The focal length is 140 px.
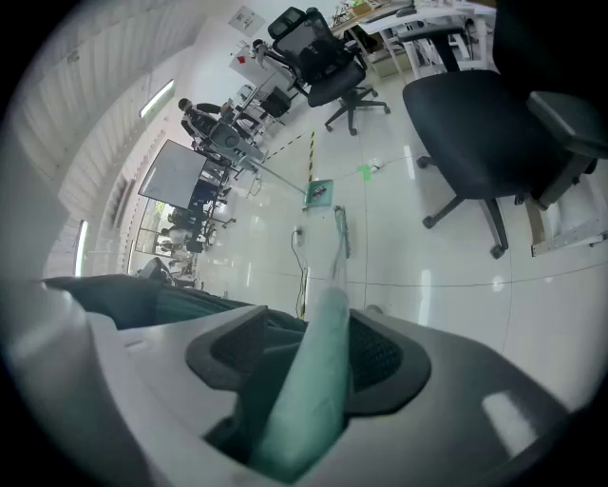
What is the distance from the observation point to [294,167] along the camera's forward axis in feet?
5.256

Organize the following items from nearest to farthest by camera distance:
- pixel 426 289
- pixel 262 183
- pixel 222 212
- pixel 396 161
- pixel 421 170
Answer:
pixel 426 289
pixel 421 170
pixel 396 161
pixel 262 183
pixel 222 212

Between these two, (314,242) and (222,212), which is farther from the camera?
(222,212)

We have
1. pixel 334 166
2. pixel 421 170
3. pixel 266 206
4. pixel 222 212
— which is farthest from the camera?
pixel 222 212

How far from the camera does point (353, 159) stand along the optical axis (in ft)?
3.520

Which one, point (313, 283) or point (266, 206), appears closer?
point (313, 283)

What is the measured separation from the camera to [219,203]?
353.5 centimetres

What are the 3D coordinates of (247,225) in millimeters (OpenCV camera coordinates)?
(-900, -229, 2101)

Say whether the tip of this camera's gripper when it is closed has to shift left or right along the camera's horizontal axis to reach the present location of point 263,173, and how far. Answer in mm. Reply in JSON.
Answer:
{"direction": "left", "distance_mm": 691}

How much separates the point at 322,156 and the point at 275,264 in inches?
47.65

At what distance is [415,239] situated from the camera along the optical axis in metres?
0.690

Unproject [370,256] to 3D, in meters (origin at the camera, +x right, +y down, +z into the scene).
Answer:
(0.401, 0.096, 0.844)

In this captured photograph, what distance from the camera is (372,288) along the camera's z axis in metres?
0.792

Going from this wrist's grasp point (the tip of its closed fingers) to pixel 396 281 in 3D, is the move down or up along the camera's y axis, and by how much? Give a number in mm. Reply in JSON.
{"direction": "down", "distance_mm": 173}

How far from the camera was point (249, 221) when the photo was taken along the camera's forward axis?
2.096 meters

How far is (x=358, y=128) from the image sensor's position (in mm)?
1098

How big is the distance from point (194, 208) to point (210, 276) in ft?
6.803

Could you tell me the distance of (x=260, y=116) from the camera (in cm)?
283.3

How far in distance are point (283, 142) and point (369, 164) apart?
1.673 metres

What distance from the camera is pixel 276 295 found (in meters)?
1.330

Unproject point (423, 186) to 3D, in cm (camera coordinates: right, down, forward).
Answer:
(70.3, -32.4, 69.3)

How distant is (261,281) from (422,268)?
1.476 meters

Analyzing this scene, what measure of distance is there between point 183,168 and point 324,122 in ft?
8.577

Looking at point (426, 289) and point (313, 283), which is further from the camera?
point (313, 283)

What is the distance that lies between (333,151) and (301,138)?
75.8 cm

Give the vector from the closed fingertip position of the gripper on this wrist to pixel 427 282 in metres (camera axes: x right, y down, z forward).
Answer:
(0.643, 0.162, 0.497)

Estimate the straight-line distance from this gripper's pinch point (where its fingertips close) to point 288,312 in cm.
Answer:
123.3
